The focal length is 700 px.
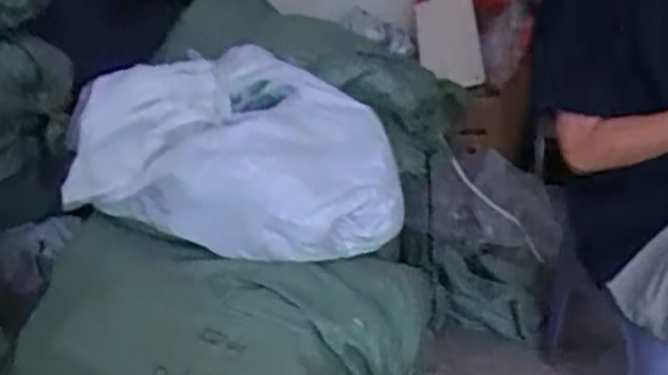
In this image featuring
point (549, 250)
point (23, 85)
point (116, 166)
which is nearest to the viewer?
point (116, 166)

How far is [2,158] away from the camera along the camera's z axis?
188.1 centimetres

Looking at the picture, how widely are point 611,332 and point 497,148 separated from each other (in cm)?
61.0

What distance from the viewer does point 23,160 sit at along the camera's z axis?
1849 mm

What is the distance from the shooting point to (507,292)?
157.2cm

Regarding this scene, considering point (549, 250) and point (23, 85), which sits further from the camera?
point (23, 85)

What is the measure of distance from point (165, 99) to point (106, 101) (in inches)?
4.89

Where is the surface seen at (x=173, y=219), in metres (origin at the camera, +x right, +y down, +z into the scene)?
(-0.289, 0.058, 1.263)

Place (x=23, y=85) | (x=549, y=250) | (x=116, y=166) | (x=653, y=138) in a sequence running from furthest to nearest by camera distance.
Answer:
(x=23, y=85)
(x=549, y=250)
(x=116, y=166)
(x=653, y=138)

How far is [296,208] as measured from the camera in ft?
3.96

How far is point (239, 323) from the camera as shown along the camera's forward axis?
1.10 m

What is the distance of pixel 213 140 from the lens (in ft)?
4.28

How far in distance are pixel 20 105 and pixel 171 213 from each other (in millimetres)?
859

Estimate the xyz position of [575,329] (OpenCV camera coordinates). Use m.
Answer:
(0.506, 0.299, 1.473)

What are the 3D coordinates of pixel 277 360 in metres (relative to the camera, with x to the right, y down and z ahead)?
(-0.085, 0.261, 1.056)

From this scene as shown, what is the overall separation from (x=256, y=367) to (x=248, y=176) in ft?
1.17

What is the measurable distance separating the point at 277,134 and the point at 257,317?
0.41m

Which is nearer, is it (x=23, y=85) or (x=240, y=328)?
(x=240, y=328)

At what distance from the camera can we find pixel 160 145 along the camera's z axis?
135.5cm

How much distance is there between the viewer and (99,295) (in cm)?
131.7

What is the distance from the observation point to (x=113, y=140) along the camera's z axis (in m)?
1.38

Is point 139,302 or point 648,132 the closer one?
point 648,132

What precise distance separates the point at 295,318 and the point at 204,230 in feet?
0.83
